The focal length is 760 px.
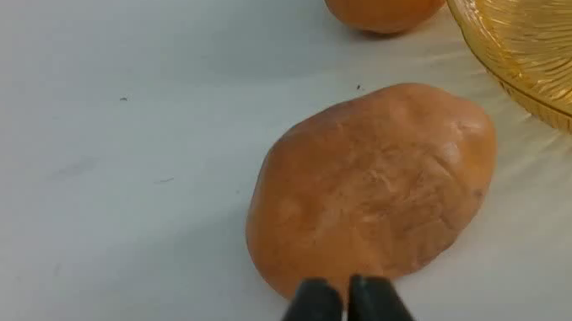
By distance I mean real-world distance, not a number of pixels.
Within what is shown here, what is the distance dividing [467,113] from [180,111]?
0.152m

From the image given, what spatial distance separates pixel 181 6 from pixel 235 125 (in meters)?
0.112

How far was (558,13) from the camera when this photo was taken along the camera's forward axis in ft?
1.197

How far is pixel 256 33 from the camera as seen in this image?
40.0 cm

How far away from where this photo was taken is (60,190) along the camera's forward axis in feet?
1.086

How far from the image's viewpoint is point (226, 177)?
1.065 ft

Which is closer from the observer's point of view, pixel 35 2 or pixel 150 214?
pixel 150 214

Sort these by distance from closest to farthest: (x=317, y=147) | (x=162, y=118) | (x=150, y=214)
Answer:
(x=317, y=147) → (x=150, y=214) → (x=162, y=118)

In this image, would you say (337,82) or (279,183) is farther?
(337,82)

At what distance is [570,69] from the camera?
0.335 m

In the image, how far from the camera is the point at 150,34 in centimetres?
41.2

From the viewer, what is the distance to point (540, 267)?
0.891 feet

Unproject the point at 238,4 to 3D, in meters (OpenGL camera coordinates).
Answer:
(-0.026, 0.087, -0.423)

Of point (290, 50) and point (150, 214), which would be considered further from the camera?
point (290, 50)

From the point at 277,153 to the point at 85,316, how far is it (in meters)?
0.095

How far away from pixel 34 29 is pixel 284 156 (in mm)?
236

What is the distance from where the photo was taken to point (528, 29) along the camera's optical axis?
35.6cm

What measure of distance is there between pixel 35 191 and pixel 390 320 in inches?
10.37

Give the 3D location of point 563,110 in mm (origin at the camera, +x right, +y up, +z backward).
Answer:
(98, 18, -265)

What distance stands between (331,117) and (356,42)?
138 millimetres

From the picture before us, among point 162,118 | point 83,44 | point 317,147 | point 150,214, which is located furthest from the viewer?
point 83,44

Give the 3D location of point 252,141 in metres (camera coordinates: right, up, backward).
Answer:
(-0.015, 0.009, -0.339)

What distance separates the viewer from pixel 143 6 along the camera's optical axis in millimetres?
433
